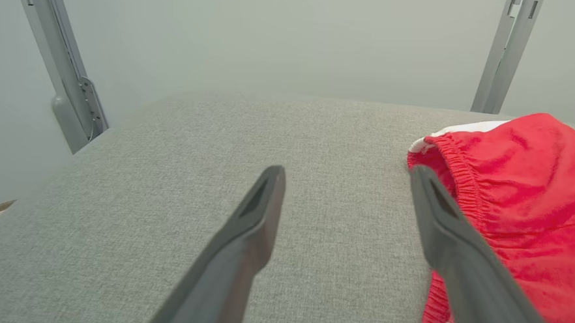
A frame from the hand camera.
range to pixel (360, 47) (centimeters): 69.9
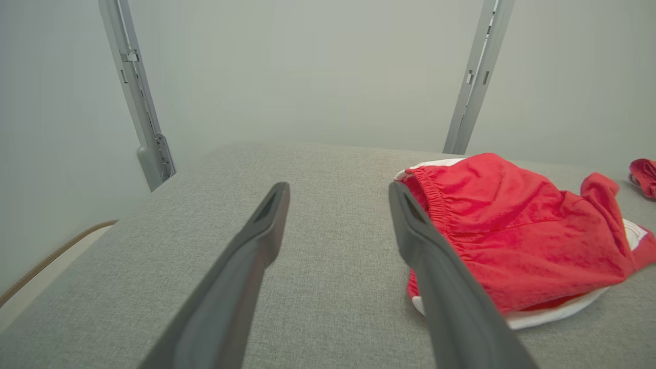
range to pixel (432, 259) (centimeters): 7.2
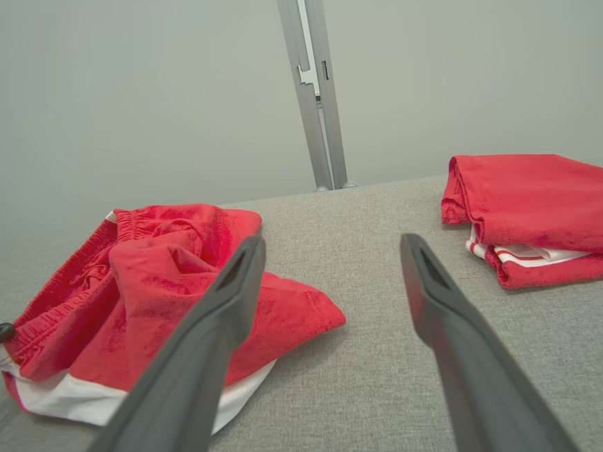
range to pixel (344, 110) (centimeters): 69.7
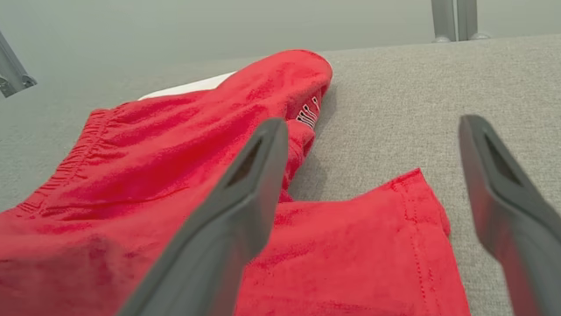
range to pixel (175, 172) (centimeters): 29.1
